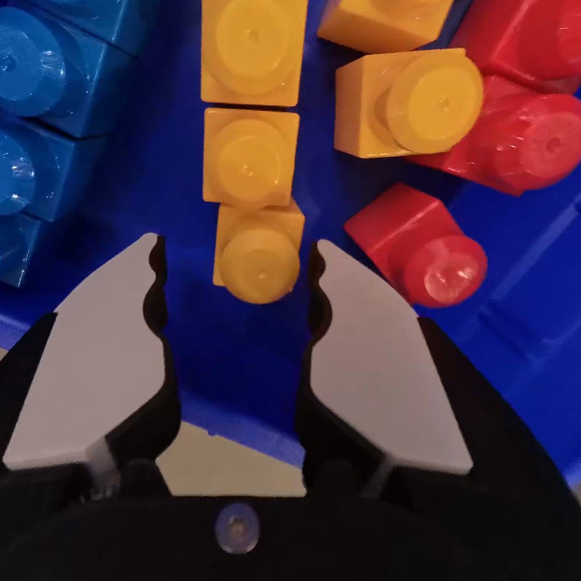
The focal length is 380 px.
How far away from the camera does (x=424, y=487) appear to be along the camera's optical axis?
6.5 cm

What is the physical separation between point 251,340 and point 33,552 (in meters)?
0.156

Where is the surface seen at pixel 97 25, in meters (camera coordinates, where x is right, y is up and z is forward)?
(-0.059, 0.080, 0.101)

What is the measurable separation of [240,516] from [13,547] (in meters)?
0.029

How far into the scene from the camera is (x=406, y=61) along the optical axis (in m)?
0.116

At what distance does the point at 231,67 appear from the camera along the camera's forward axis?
3.71 inches

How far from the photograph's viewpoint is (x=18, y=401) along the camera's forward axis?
0.065 m

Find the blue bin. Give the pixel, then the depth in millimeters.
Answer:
(547,388), 125 millimeters

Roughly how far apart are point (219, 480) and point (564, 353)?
206 mm

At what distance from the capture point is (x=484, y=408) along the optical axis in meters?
0.079

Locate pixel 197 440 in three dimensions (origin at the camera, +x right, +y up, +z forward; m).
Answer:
(-0.060, -0.091, 0.232)

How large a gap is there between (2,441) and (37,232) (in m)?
0.093

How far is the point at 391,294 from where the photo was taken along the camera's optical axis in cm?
10.5

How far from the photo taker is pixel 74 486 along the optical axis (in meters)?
0.058

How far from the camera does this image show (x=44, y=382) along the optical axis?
6.9 centimetres

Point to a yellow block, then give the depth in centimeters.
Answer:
[258,251], 12.1 centimeters
